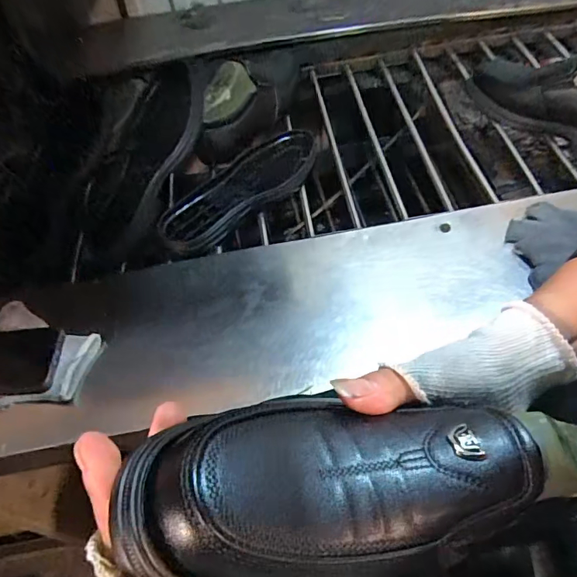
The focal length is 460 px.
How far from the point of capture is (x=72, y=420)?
46.9cm

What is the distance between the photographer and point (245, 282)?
21.41 inches

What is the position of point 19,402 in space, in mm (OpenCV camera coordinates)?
(-278, 122, 482)

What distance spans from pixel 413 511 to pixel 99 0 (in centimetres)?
111.7

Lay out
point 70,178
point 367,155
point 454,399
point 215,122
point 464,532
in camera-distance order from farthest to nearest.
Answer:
1. point 367,155
2. point 215,122
3. point 70,178
4. point 454,399
5. point 464,532

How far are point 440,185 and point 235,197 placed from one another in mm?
612

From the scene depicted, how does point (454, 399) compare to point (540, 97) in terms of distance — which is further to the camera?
point (540, 97)

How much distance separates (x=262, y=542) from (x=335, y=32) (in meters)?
0.974

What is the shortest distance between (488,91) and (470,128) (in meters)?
0.192

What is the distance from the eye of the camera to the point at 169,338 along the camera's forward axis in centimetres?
52.2

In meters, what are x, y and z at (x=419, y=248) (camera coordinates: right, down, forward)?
(0.162, -0.046, 0.561)

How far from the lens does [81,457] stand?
18.1cm

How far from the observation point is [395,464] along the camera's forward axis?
0.197 meters

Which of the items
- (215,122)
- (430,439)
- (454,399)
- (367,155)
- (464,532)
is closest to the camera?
(464,532)

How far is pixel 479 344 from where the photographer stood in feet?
0.893

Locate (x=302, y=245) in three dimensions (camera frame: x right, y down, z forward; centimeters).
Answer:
(2.0, -5.0, 58.6)

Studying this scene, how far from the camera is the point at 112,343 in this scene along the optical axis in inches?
20.42

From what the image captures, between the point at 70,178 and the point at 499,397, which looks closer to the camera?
the point at 499,397

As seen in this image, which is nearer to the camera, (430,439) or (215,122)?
(430,439)

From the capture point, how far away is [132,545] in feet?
0.516

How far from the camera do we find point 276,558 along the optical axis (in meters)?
0.161

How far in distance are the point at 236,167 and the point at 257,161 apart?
0.130 feet

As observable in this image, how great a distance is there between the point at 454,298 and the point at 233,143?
0.436 m
